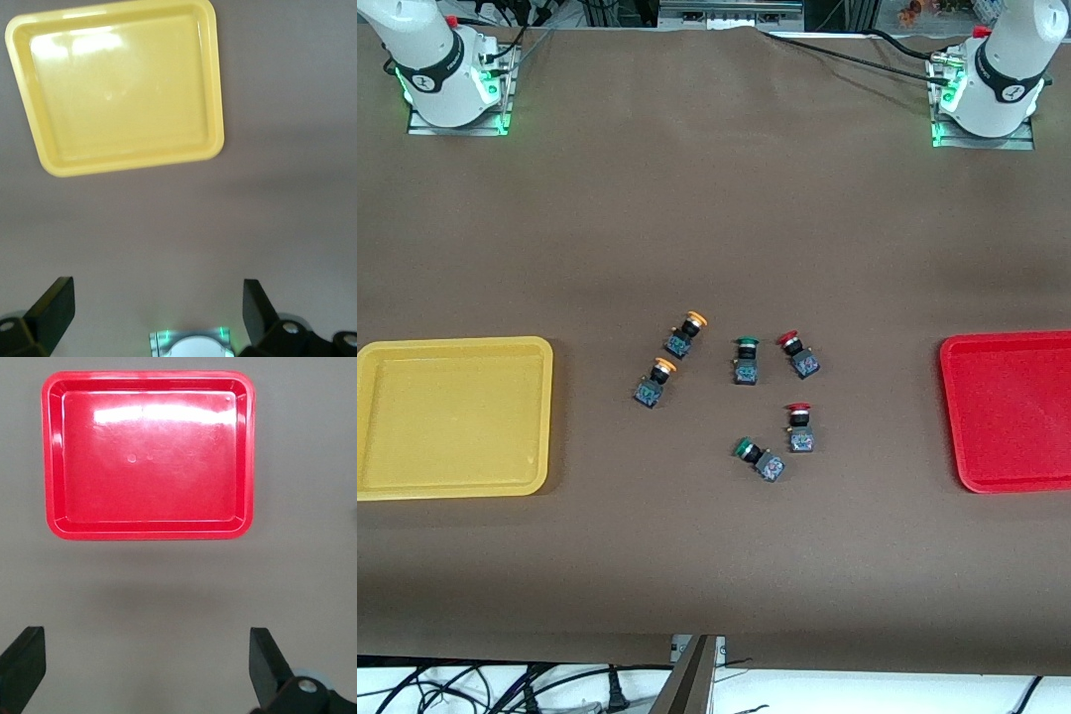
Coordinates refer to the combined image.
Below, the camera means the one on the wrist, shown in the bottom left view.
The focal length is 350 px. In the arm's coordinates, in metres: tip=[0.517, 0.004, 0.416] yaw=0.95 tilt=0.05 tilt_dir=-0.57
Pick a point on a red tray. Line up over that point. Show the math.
Red tray: pixel (147, 456)
Spot straight below the gripper: (163, 505)
Error right in the picture ~ -0.025 m
Error up in the picture ~ 0.084 m
Picture right, in the arm's axes = (cos(yaw), sin(yaw)) = (cos(0.95), sin(0.95)) = (0.582, 0.813)
Picture up, in the arm's axes = (-sin(yaw), cos(yaw)) = (-0.813, 0.582)
Move = error right * picture right + error up * picture up = -0.025 * (0.582, 0.813) + 0.084 * (-0.813, 0.582) = (-0.083, 0.029) m
Goal = tip + move = (0.517, 0.004) + (-0.083, 0.029) = (0.434, 0.033) m
Length of the move = sqrt((-0.083)**2 + 0.029**2) = 0.088 m
Already lined up (within 0.02 m)? 0.088 >= 0.02, so no
